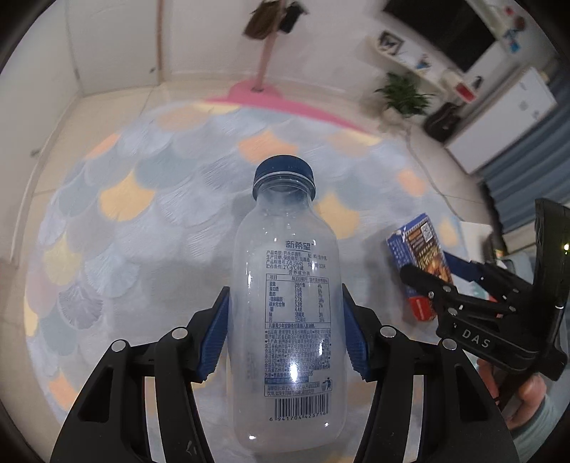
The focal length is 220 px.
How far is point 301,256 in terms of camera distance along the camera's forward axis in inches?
4.14

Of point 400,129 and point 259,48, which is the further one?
point 400,129

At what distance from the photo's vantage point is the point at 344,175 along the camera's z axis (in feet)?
0.748

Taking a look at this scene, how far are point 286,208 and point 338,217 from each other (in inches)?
4.03

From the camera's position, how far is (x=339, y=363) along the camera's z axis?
8.9cm

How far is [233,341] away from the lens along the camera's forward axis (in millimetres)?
93

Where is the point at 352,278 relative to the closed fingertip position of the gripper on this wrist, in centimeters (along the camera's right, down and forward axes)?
(6.3, 0.5, 6.3)

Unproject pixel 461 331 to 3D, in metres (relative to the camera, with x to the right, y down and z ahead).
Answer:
(0.112, 0.061, 0.096)

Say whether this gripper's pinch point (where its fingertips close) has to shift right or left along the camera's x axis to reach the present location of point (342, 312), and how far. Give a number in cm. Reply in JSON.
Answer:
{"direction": "right", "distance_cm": 2.9}

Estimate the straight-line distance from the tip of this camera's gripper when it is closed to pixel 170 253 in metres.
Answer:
0.096

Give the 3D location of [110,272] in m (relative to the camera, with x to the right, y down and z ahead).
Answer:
(-0.143, 0.030, 0.136)

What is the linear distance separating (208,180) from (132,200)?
0.073 meters

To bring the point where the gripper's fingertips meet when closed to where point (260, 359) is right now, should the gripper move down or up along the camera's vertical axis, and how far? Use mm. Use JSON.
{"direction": "down", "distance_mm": 18}

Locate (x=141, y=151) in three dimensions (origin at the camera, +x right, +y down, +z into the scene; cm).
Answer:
(-14.2, -8.3, 17.2)

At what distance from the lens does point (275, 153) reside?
0.212 meters

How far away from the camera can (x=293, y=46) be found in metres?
1.098

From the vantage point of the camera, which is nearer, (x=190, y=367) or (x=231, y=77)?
(x=190, y=367)

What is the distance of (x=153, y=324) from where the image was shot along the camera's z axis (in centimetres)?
14.0

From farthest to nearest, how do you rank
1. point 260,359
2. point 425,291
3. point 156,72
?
1. point 156,72
2. point 425,291
3. point 260,359

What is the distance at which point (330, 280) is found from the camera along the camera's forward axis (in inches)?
4.17

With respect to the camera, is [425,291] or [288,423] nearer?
[288,423]

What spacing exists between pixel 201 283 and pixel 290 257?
88mm

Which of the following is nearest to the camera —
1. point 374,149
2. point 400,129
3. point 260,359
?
point 260,359

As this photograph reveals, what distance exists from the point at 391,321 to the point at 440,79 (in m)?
2.272

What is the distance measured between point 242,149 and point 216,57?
1.510 meters

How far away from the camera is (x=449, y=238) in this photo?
0.255 metres

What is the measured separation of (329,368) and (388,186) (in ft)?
0.740
